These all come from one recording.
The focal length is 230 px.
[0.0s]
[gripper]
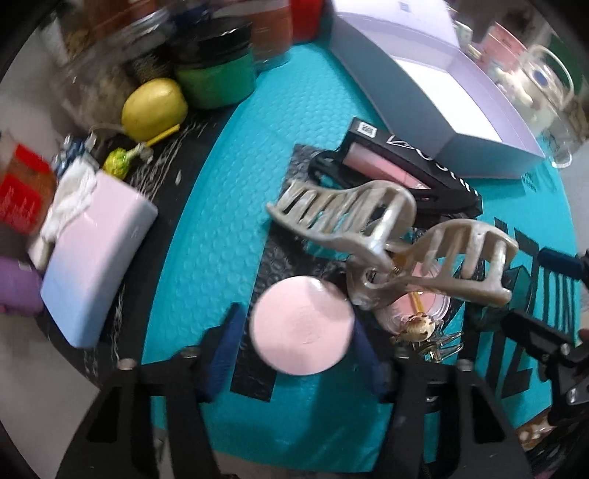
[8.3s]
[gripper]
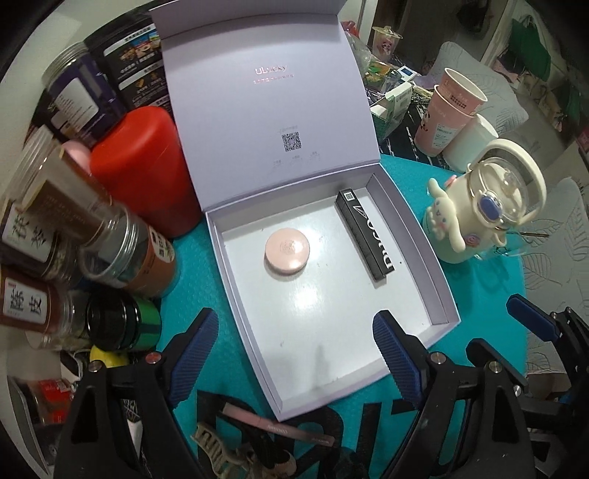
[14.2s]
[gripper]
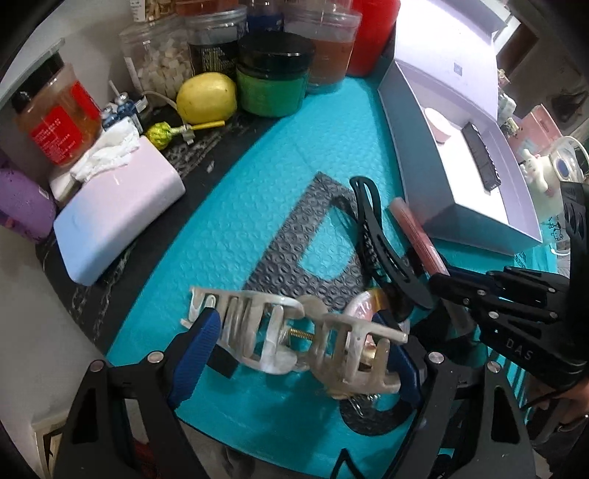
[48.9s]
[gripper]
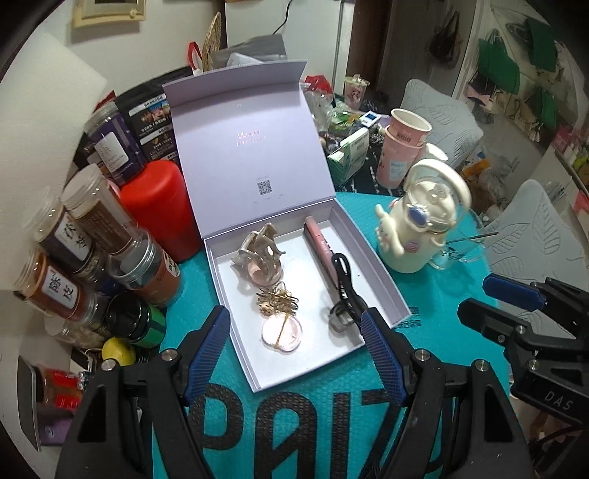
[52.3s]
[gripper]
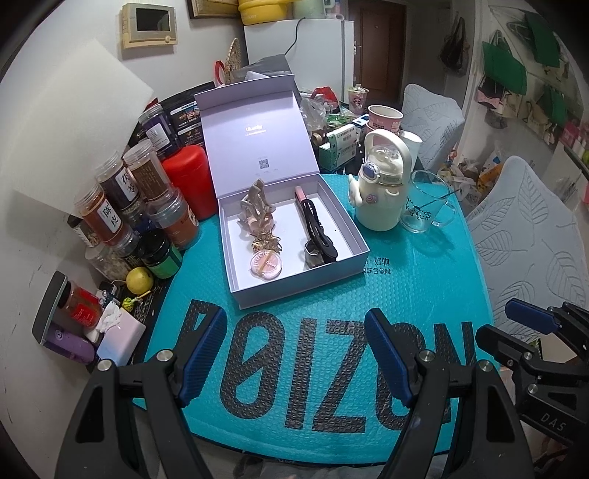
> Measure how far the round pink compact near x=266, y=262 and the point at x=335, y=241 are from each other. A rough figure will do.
14cm
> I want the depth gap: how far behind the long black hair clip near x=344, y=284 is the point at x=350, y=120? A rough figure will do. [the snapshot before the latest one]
25cm
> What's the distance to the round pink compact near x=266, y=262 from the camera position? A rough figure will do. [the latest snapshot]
39cm
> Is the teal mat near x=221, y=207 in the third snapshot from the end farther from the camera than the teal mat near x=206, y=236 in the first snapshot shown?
Yes
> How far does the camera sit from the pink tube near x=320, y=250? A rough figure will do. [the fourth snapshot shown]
33cm
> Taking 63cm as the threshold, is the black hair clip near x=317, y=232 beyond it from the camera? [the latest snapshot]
No
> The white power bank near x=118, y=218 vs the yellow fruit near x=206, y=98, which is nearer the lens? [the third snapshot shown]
The white power bank
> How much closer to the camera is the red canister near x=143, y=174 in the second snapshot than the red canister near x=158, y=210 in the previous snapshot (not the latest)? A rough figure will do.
9cm
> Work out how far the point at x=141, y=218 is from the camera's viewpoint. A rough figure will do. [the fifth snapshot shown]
37cm
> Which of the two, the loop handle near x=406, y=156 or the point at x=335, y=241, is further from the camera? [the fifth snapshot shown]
The point at x=335, y=241
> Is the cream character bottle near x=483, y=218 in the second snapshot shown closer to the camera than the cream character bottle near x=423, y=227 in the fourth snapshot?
Yes
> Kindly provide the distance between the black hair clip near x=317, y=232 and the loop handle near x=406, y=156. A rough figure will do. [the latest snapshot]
19cm
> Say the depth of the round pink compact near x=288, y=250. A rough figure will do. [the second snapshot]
25cm
